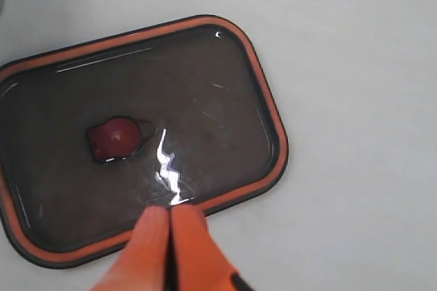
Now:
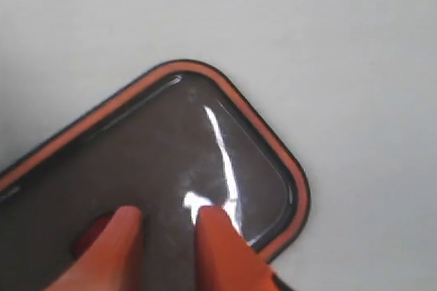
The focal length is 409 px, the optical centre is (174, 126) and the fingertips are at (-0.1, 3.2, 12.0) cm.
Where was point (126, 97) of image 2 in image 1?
[163, 31]
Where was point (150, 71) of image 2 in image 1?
[192, 17]
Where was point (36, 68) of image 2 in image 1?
out of view
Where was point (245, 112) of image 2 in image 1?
[258, 77]
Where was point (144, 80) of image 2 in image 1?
[184, 22]
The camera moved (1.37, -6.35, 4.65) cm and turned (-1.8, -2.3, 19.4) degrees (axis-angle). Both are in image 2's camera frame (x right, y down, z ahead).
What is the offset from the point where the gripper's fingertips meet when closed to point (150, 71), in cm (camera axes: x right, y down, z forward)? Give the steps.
In image 1: (192, 17)
Lens distortion: small
Corrected for the turn = (192, 17) rotated by (1.8, 2.3, -19.4) degrees = (169, 1)
Disparity in y = 1 - 71 = -70 px
Pixels from centre = 1 - 126 = -125 px
Depth = (focal length * move down - pixels from centre * move ahead) / disparity = (409 * (-6.35) - (-125) * 4.65) / (-70) = (-2597.15 - (-581.25)) / (-70) = -2015.9 / (-70) = 28.8 cm
Right of the camera = (x - centre x) * depth / focal length = (150 - 174) * 28.8 / 409 = -1.7 cm
Down from the camera = (y - centre y) * depth / focal length = (71 - 126) * 28.8 / 409 = -3.9 cm
Offset = (right, down, depth) - fingertips = (-1.7, -3.9, 28.8) - (-0.1, 3.2, 12.0) = (-1.6, -7.1, 16.8) cm
Is that point where the fingertips would close? no
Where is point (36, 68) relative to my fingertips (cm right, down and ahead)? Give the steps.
In image 1: out of view, so can't triangulate
Depth by eye ~ 28.8 cm
Right of the camera = (x - centre x) * depth / focal length = (36 - 174) * 28.8 / 409 = -9.7 cm
Down from the camera = (y - centre y) * depth / focal length = (68 - 126) * 28.8 / 409 = -4.1 cm
Offset = (right, down, depth) - fingertips = (-9.7, -4.1, 28.8) - (-0.1, 3.2, 12.0) = (-9.6, -7.3, 16.8) cm
Is that point where the fingertips would close? no
